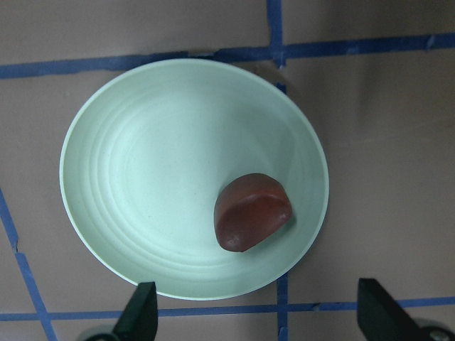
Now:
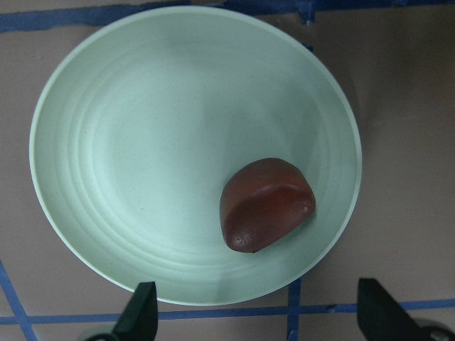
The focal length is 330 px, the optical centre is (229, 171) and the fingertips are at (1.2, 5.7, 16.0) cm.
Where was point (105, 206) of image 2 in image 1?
[118, 214]
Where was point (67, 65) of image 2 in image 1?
[93, 101]
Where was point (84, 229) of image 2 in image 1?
[101, 233]
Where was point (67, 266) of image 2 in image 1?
[85, 266]
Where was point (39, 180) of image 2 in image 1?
[66, 192]
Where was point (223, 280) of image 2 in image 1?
[218, 278]
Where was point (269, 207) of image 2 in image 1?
[253, 213]
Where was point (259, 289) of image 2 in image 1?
[249, 286]
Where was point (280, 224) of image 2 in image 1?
[263, 227]
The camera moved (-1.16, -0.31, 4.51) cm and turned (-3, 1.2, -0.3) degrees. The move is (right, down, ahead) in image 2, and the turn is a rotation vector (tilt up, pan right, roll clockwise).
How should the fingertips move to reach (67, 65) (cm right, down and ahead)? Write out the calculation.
In image 1: (93, 101)
Lens distortion: small
Corrected for the turn = (93, 101) rotated by (3, -1.2, 0.3) degrees = (83, 81)
Shift in x = 83 - 67 = 16 px
Pixels from centre = 83 - 229 = -146 px
Depth = (focal length * move right - pixels from centre * move ahead) / shift = (330 * (-1.16) - (-146) * 4.51) / 16 = (-382.8 - (-658.46)) / 16 = 275.66 / 16 = 17.2 cm
Right of the camera = (x - centre x) * depth / focal length = (67 - 229) * 17.2 / 330 = -8.4 cm
Down from the camera = (y - centre y) * depth / focal length = (65 - 171) * 17.2 / 330 = -5.5 cm
From the fingertips = (right, down, depth) - fingertips = (-8.4, -5.5, 17.2) - (1.2, 5.7, 16.0) = (-9.6, -11.2, 1.2) cm
Between the fingers? no
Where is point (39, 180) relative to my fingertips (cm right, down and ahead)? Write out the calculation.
In image 1: (66, 192)
Lens distortion: small
Corrected for the turn = (66, 192) rotated by (3, -1.2, 0.3) degrees = (58, 174)
Shift in x = 58 - 39 = 19 px
Pixels from centre = 58 - 229 = -171 px
Depth = (focal length * move right - pixels from centre * move ahead) / shift = (330 * (-1.16) - (-171) * 4.51) / 19 = (-382.8 - (-771.21)) / 19 = 388.41 / 19 = 20.4 cm
Right of the camera = (x - centre x) * depth / focal length = (39 - 229) * 20.4 / 330 = -11.7 cm
Down from the camera = (y - centre y) * depth / focal length = (180 - 171) * 20.4 / 330 = 0.6 cm
From the fingertips = (right, down, depth) - fingertips = (-11.7, 0.6, 20.4) - (1.2, 5.7, 16.0) = (-12.9, -5.1, 4.4) cm
Between the fingers? no
